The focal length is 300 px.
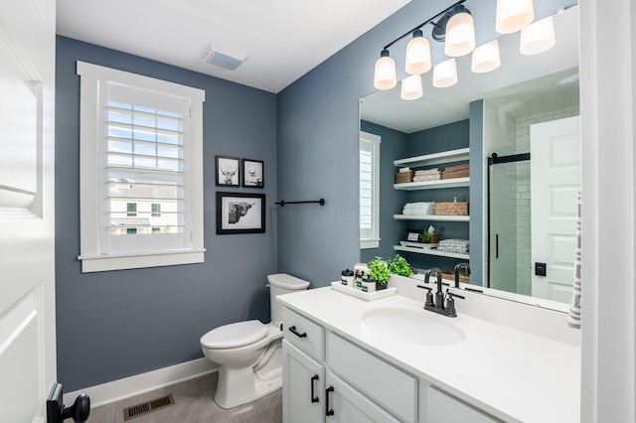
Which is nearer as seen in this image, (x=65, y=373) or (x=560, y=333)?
(x=560, y=333)

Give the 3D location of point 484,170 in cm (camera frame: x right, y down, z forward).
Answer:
(78, -19, 141)

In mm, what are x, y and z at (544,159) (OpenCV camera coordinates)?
(906, -209, 1211)

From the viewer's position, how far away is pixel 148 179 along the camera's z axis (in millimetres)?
2342

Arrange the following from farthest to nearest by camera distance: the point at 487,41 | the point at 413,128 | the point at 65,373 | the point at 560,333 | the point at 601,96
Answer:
the point at 65,373 → the point at 413,128 → the point at 487,41 → the point at 560,333 → the point at 601,96

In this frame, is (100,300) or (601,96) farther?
(100,300)

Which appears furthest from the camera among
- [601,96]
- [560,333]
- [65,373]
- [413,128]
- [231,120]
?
[231,120]

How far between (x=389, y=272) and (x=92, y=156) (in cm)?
217

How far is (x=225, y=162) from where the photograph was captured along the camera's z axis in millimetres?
2686

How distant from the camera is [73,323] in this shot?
2090 mm

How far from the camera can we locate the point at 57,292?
2057 millimetres

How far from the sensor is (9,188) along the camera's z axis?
0.40 meters

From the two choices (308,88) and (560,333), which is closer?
(560,333)

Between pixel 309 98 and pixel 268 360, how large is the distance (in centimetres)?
216

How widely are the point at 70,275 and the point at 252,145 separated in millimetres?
1714

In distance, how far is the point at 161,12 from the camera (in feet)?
5.96

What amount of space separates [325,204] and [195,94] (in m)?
1.44

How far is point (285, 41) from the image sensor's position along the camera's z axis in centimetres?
212

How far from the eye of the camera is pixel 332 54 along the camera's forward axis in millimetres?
2279

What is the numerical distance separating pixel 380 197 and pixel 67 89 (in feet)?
7.35

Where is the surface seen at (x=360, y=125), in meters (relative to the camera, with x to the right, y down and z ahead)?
(0.29, -0.58, 2.05)

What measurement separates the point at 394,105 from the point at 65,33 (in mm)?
2219

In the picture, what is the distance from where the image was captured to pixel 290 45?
7.13 ft
